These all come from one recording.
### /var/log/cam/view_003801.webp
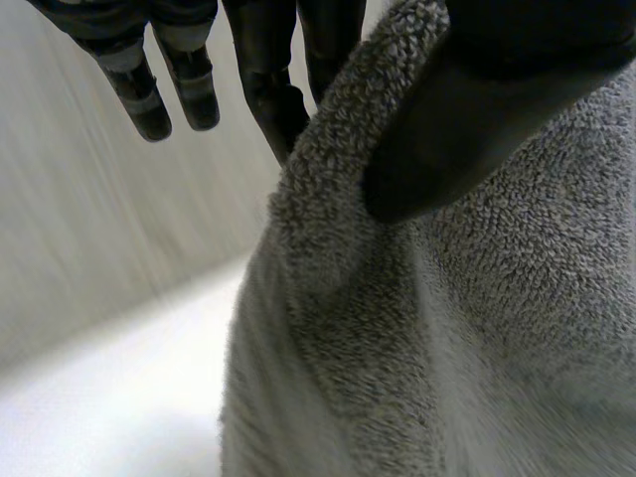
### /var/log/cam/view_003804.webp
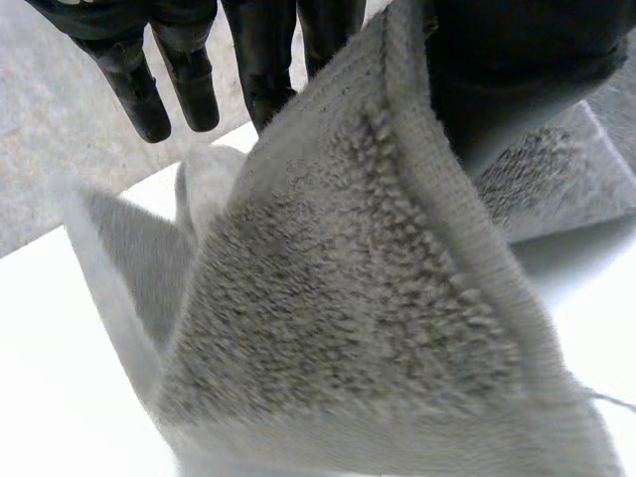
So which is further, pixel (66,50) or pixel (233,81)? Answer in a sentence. Of the two, pixel (66,50) and pixel (233,81), the farther is pixel (233,81).
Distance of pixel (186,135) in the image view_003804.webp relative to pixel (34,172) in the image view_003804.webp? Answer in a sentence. Between pixel (34,172) in the image view_003804.webp and pixel (186,135) in the image view_003804.webp, the distance is 0.244 m.
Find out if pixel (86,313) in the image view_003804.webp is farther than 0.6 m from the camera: no
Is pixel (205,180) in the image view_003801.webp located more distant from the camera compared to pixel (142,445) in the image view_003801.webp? yes
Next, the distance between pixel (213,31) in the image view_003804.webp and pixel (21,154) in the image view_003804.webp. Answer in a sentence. The 3D distance between pixel (213,31) in the image view_003804.webp and pixel (21,154) in the image view_003804.webp comes to 0.380 m.
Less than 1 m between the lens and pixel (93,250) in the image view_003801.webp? yes
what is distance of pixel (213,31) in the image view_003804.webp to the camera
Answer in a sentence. From where the picture was taken, pixel (213,31) in the image view_003804.webp is about 0.704 m away.
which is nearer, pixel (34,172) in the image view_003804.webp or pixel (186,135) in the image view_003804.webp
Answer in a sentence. Comparing pixel (34,172) in the image view_003804.webp and pixel (186,135) in the image view_003804.webp, the smaller distance from the camera belongs to pixel (34,172) in the image view_003804.webp.
